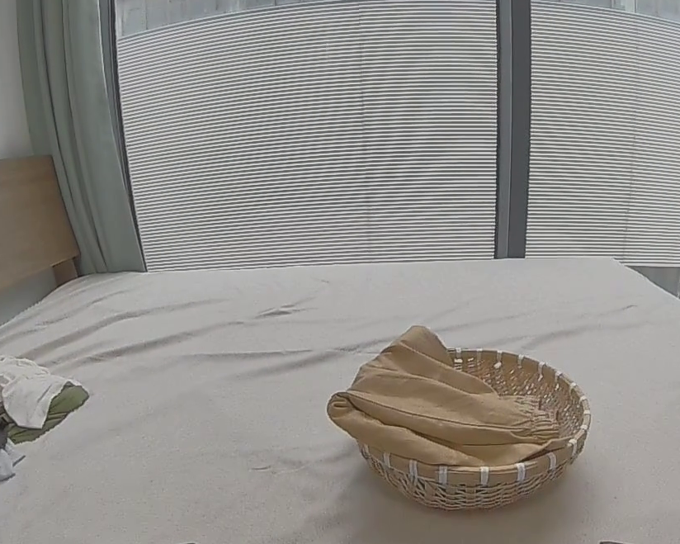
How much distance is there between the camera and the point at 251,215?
155.2cm

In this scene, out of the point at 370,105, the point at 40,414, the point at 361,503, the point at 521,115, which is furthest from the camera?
the point at 370,105

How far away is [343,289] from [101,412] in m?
0.671

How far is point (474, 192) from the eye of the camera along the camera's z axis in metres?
1.463

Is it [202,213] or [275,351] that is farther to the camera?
[202,213]

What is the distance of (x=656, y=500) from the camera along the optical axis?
1.095ft

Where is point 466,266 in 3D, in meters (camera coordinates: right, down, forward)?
(0.387, -0.023, 1.281)

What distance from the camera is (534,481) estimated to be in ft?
1.115

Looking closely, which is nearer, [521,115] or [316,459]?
[316,459]

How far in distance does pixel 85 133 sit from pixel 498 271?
56.73 inches

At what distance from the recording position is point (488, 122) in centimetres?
140.1

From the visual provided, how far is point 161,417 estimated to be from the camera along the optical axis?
2.020ft

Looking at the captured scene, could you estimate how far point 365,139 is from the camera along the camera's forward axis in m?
1.456

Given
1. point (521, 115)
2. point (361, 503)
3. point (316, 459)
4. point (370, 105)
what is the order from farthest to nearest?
1. point (370, 105)
2. point (521, 115)
3. point (316, 459)
4. point (361, 503)

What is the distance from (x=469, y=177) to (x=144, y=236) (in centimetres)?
122.7

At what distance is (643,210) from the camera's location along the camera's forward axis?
127.2 centimetres

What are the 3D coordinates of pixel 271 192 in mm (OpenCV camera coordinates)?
(-243, -282, 1529)

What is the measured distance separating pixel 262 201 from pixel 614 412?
1.309 metres

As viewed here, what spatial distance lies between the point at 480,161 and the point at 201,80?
101.7 cm

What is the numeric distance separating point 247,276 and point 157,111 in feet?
2.390

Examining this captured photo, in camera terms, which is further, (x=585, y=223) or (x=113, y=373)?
(x=585, y=223)

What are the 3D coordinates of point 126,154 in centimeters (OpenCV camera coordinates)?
(-80.5, -45.2, 154.8)

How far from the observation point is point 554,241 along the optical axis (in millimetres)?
1353
